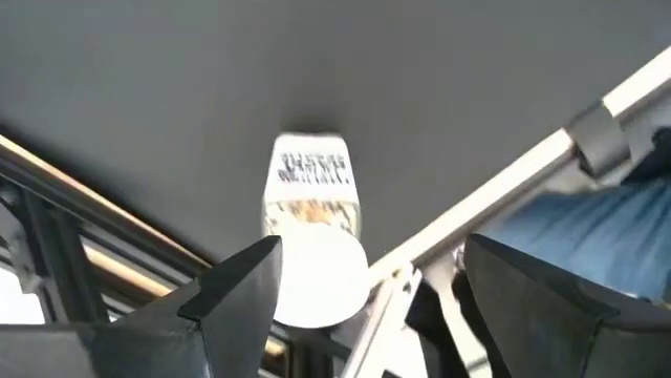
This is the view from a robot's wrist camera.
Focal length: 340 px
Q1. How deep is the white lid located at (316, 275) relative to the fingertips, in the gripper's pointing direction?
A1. Approx. 1.5 cm.

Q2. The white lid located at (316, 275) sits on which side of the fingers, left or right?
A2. Left!

